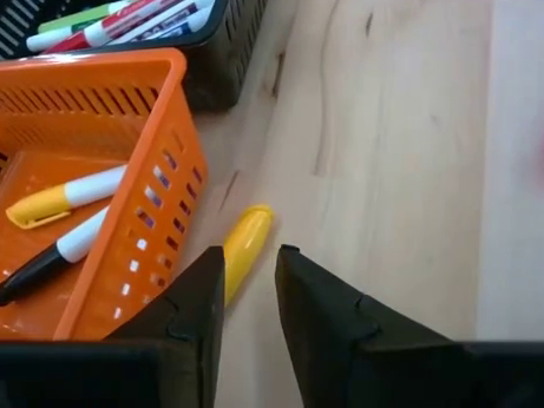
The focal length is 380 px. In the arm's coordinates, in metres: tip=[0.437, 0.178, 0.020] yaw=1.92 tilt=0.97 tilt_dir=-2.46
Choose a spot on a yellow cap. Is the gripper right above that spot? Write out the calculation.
Yellow cap: at (244, 242)
Going straight down, the gripper lands at: (281, 291)
Offset right in the picture: about -0.009 m
Offset up in the picture: about 0.016 m
Picture right, in the arm's axes = (cos(yaw), sin(yaw)) = (cos(1.92), sin(1.92)) = (-0.342, 0.940)
Picture up, in the arm's axes = (-sin(yaw), cos(yaw)) = (-0.940, -0.342)
Move = offset right * picture right + offset up * picture up = -0.009 * (-0.342, 0.940) + 0.016 * (-0.940, -0.342) = (-0.012, -0.014) m
Goal = tip + move = (0.437, 0.178) + (-0.012, -0.014) = (0.425, 0.164) m
Distance to move = sqrt((-0.012)^2 + (-0.014)^2) = 0.018 m
Lined up (within 0.02 m)? 0.018 < 0.02, so yes
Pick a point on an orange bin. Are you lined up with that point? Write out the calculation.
Orange bin: at (6, 129)
Going straight down, the gripper lands at: (281, 291)
Offset right in the picture: about -0.132 m
Offset up in the picture: about 0.097 m
Picture right, in the arm's axes = (cos(yaw), sin(yaw)) = (cos(1.92), sin(1.92)) = (-0.342, 0.940)
Picture up, in the arm's axes = (-sin(yaw), cos(yaw)) = (-0.940, -0.342)
Move = offset right * picture right + offset up * picture up = -0.132 * (-0.342, 0.940) + 0.097 * (-0.940, -0.342) = (-0.046, -0.157) m
Goal = tip + move = (0.437, 0.178) + (-0.046, -0.157) = (0.391, 0.021) m
Distance to move = sqrt((-0.046)^2 + (-0.157)^2) = 0.164 m
Lined up (within 0.02 m)? 0.164 >= 0.02, so no
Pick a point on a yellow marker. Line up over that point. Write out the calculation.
Yellow marker: at (47, 205)
Going straight down, the gripper lands at: (281, 291)
Offset right in the picture: about -0.100 m
Offset up in the picture: about 0.048 m
Picture right, in the arm's axes = (cos(yaw), sin(yaw)) = (cos(1.92), sin(1.92)) = (-0.342, 0.940)
Picture up, in the arm's axes = (-sin(yaw), cos(yaw)) = (-0.940, -0.342)
Move = offset right * picture right + offset up * picture up = -0.100 * (-0.342, 0.940) + 0.048 * (-0.940, -0.342) = (-0.011, -0.110) m
Goal = tip + move = (0.437, 0.178) + (-0.011, -0.110) = (0.426, 0.068) m
Distance to move = sqrt((-0.011)^2 + (-0.110)^2) = 0.111 m
Already lined up (within 0.02 m)? 0.111 >= 0.02, so no
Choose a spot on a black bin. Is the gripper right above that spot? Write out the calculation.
Black bin: at (24, 5)
Going straight down, the gripper lands at: (281, 291)
Offset right in the picture: about -0.121 m
Offset up in the picture: about 0.171 m
Picture right, in the arm's axes = (cos(yaw), sin(yaw)) = (cos(1.92), sin(1.92)) = (-0.342, 0.940)
Picture up, in the arm's axes = (-sin(yaw), cos(yaw)) = (-0.940, -0.342)
Move = offset right * picture right + offset up * picture up = -0.121 * (-0.342, 0.940) + 0.171 * (-0.940, -0.342) = (-0.119, -0.172) m
Goal = tip + move = (0.437, 0.178) + (-0.119, -0.172) = (0.318, 0.006) m
Distance to move = sqrt((-0.119)^2 + (-0.172)^2) = 0.209 m
Lined up (within 0.02 m)? 0.209 >= 0.02, so no
